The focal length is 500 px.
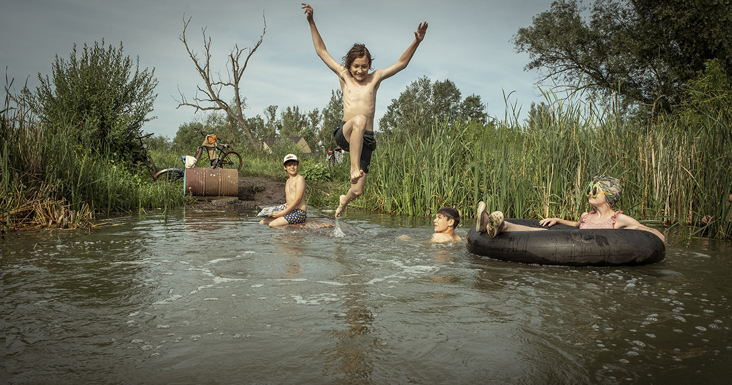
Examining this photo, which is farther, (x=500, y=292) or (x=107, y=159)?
(x=107, y=159)

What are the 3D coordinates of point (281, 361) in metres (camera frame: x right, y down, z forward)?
(-0.40, 0.80, 2.35)

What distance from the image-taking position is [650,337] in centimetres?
277

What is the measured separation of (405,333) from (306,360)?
64 centimetres

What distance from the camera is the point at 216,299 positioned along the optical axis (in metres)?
3.44

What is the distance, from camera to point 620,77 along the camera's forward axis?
2588 cm

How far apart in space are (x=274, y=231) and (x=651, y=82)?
25.5m

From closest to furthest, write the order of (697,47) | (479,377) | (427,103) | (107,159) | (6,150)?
(479,377) → (6,150) → (107,159) → (697,47) → (427,103)

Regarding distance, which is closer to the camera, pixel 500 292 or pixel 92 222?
pixel 500 292

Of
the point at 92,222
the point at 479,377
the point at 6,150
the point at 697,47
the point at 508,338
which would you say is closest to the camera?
the point at 479,377

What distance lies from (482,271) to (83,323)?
3184mm

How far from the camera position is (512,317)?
3109 mm

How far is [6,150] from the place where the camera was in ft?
21.4

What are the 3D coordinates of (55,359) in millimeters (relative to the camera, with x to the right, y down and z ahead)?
(-1472, 789, 2350)

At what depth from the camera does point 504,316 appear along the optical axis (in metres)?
3.14

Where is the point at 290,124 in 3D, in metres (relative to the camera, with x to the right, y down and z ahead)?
(-8.16, -7.42, 53.88)

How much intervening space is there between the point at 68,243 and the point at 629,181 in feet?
25.2

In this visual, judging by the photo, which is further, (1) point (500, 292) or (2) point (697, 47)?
(2) point (697, 47)

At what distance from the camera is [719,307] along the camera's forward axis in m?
3.41

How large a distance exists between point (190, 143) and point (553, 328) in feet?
121

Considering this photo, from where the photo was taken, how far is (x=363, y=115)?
6172mm

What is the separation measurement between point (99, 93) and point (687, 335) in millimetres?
14069

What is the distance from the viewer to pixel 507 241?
4.97 m
